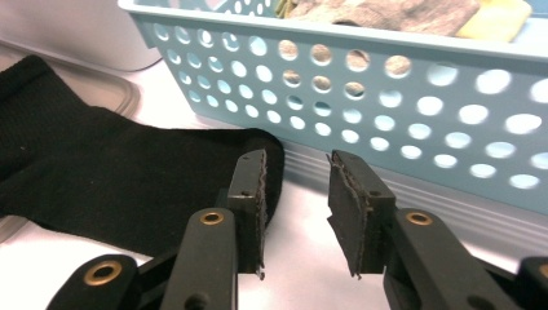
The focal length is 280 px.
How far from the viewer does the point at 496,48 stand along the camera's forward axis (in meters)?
0.083

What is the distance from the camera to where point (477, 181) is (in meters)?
0.129

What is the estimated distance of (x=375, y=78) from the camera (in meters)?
0.111

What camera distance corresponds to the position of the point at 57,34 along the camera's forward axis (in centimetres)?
25.8

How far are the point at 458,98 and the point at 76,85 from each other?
287mm

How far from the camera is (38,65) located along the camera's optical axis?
0.773ft

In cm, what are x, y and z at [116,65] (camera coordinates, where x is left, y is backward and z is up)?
(14.1, -25.2, 8.1)

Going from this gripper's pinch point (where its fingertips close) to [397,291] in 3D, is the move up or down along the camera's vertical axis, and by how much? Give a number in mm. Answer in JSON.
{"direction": "down", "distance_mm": 26}

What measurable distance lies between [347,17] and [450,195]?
13.6cm

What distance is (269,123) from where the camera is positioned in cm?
16.9

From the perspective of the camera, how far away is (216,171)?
16.8 cm

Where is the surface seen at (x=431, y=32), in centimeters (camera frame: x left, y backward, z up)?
(-10.4, -18.3, 8.0)

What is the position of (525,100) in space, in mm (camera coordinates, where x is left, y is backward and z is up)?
(-83, -92, 18)

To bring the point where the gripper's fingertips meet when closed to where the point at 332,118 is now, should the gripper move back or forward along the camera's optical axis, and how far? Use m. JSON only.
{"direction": "forward", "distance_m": 0.028}

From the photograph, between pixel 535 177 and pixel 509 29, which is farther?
pixel 509 29

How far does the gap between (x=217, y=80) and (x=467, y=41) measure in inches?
4.66

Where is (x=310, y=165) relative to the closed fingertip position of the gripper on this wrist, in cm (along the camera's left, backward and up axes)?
(-1.3, -5.2, 0.0)

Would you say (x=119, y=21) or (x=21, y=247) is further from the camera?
(x=119, y=21)

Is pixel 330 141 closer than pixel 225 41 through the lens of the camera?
No

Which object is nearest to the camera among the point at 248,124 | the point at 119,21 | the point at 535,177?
the point at 535,177

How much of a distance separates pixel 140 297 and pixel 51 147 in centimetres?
18.7

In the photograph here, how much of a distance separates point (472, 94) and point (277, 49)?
0.077m

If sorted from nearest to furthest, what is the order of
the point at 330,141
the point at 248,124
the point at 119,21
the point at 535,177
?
the point at 535,177, the point at 330,141, the point at 248,124, the point at 119,21

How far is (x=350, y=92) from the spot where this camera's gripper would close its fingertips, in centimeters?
4.4

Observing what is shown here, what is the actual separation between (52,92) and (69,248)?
0.467 ft

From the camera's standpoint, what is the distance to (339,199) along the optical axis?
0.094 m

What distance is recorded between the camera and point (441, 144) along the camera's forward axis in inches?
4.81
